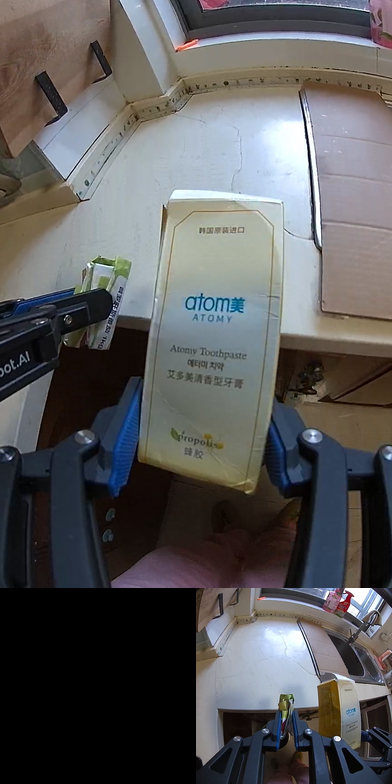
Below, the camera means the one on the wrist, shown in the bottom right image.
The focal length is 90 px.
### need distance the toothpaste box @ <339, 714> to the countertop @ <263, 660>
about 26 cm

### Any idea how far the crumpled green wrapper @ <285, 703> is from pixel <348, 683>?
about 10 cm

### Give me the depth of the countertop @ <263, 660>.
about 27 cm

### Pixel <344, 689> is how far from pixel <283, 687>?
about 17 cm

